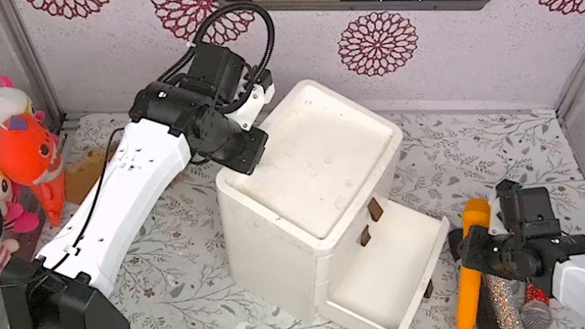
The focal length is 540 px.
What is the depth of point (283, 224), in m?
0.742
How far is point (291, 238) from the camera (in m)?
0.741
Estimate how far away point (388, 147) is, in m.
0.848
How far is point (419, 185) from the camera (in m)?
1.117
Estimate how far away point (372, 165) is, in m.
0.828
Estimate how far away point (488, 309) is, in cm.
90.3
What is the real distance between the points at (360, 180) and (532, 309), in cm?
37.4
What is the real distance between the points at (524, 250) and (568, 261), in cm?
6.4
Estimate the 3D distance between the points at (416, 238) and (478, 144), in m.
0.339
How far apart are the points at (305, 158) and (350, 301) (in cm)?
28.8
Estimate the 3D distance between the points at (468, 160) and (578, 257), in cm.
56.2
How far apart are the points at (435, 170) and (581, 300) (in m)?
0.579
